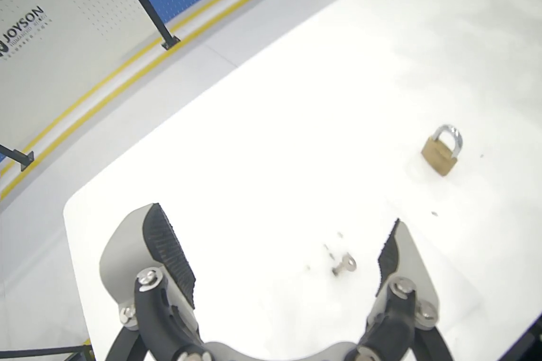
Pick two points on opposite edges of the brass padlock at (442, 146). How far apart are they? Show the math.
True size ≈ 4.2 cm
Opposite edges: (431, 136), (457, 160)
Size in the image = √((457 − 431)² + (160 − 136)²) = 35 px
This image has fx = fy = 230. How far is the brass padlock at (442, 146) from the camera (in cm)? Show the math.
Depth = focal length × true size / size in the image = 230 × 4.2 / 35 = 27.6 cm
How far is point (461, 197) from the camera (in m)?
0.272
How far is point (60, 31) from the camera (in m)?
1.291
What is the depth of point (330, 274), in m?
0.274
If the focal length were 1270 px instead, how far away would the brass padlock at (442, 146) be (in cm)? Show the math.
Depth = focal length × true size / size in the image = 1270 × 4.2 / 35 = 152.4 cm
